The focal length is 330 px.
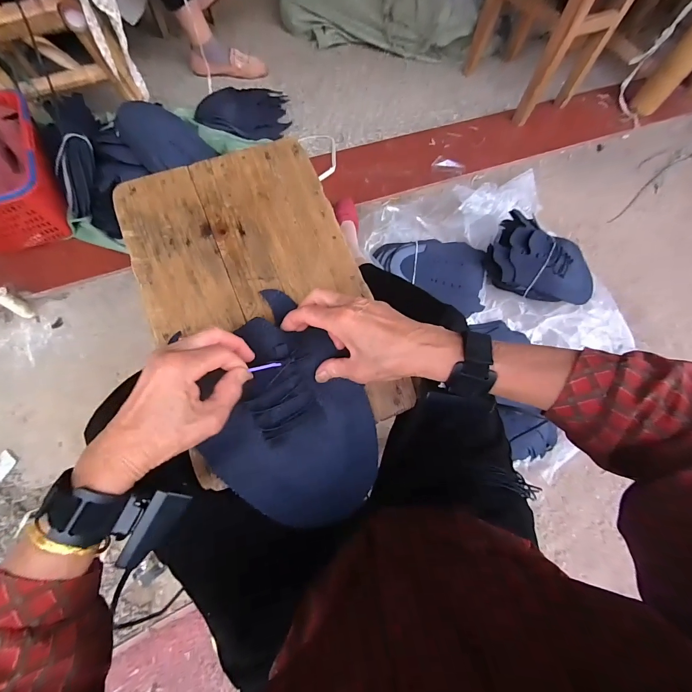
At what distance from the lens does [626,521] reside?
10.39 inches

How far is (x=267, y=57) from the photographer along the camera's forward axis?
1.112 m

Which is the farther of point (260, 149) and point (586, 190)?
point (586, 190)

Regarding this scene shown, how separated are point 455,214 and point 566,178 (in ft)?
1.349

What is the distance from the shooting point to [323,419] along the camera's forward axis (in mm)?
336

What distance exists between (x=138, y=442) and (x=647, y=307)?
123.6cm

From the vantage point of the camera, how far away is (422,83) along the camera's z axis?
1.107 meters

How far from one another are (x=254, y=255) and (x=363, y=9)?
1.240 m

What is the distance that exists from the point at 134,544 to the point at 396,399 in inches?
10.36

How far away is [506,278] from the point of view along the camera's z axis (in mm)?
811

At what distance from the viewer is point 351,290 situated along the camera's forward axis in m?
0.385

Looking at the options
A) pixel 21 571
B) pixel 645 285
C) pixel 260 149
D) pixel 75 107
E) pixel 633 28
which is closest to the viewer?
pixel 21 571

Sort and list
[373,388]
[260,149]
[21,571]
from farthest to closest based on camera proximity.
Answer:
[260,149] > [373,388] > [21,571]

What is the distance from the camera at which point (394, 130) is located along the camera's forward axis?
1.023m

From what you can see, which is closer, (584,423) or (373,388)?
(584,423)

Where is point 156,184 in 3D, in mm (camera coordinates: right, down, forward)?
(-230, -195, 400)

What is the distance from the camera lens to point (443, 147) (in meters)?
0.995

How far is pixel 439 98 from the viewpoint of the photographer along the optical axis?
1.074 meters

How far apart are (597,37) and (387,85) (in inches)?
22.91

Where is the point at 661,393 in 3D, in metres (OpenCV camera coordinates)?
(0.224, 0.034, 0.234)

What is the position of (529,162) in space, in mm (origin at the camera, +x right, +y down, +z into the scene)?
(562, -561, 1009)

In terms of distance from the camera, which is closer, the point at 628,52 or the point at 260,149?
the point at 260,149

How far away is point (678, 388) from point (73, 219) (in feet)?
3.592
